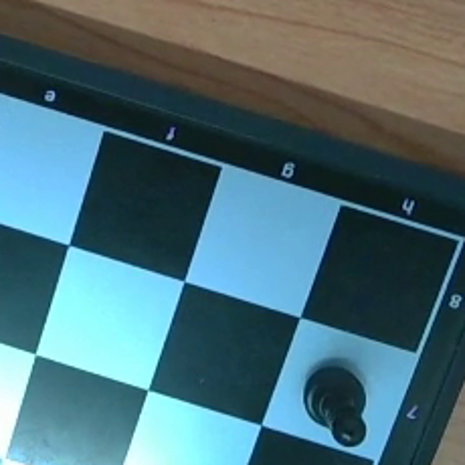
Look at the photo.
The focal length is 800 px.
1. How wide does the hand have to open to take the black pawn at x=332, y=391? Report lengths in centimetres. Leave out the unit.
1.5
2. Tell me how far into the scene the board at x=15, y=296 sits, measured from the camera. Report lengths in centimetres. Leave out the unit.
21.1
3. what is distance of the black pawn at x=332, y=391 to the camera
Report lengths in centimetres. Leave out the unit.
20.2
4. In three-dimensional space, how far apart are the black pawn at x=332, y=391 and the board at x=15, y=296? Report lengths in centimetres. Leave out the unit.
8.6
